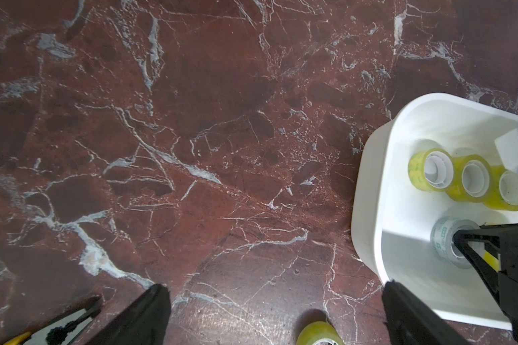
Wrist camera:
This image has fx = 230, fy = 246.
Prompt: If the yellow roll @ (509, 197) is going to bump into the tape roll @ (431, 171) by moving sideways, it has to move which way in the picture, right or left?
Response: Left

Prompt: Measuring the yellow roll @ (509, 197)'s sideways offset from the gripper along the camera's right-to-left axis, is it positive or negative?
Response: Negative

